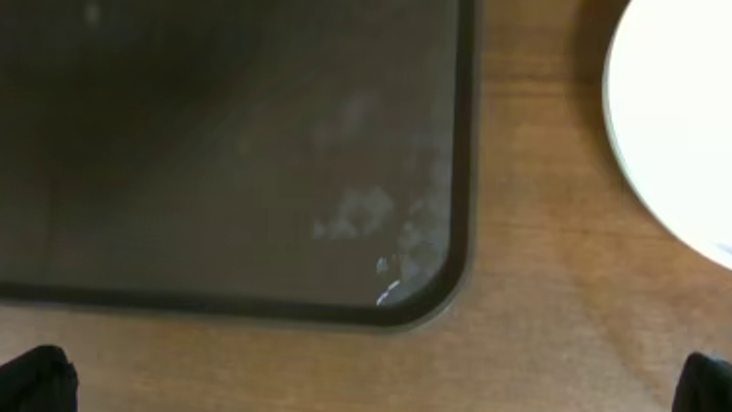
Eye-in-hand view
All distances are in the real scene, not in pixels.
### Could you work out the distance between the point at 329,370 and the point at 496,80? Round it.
Around 0.18 metres, point to point.

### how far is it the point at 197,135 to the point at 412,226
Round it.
Approximately 0.14 metres.

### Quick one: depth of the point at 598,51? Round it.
I'd say 0.34 metres.

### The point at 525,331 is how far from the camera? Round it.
0.33 metres or so.

